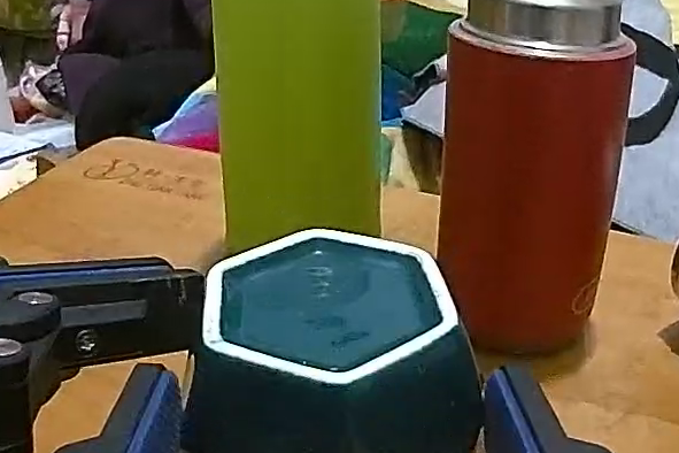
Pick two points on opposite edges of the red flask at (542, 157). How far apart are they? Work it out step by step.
Physical size: about 5.8 cm
Edges: (443, 145), (619, 167)
Apparent size = sqrt((619 - 443)^2 + (167 - 145)^2) = 177 px
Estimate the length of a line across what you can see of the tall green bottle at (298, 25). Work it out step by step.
Physical size: about 6.0 cm
Edges: (214, 29), (378, 22)
Apparent size = sqrt((378 - 214)^2 + (29 - 22)^2) = 164 px
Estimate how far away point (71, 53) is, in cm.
110.2
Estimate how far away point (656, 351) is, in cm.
24.1
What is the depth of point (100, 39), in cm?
106.8
